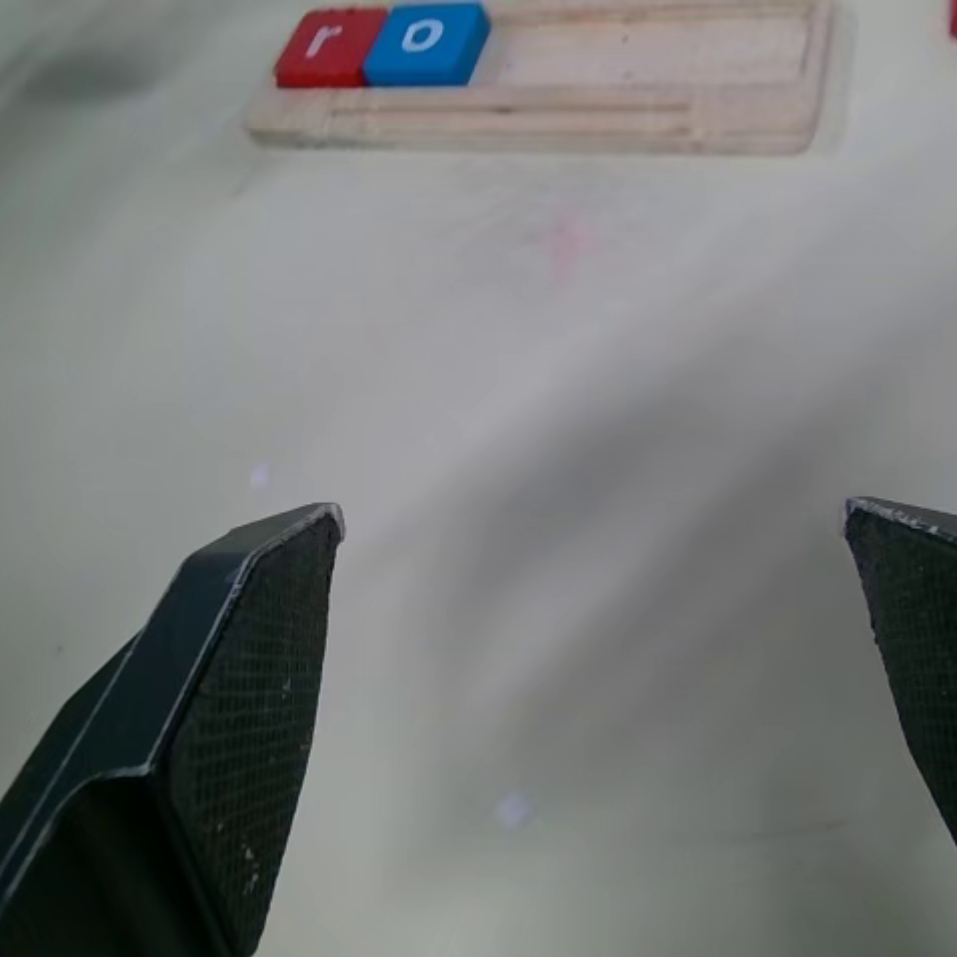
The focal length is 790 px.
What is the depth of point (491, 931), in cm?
11.9
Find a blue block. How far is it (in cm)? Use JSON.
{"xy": [429, 45], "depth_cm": 22.4}
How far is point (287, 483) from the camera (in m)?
0.169
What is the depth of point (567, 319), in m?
0.174
